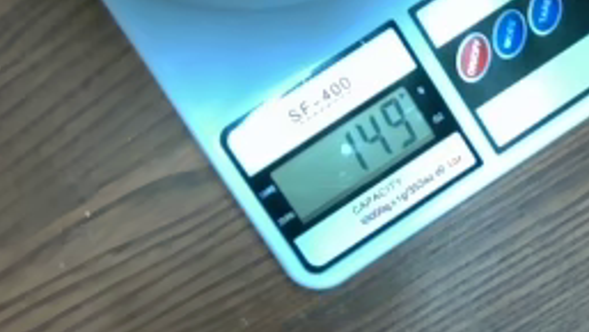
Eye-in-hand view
depth from camera for the point at (305, 106)
I need it in inches.
9.7
So how far away from us is the point at (422, 10) in this picture? I need it in inches.
9.6
Along the viewing direction, how far away is the point at (42, 227)? I need it in inches.
10.6
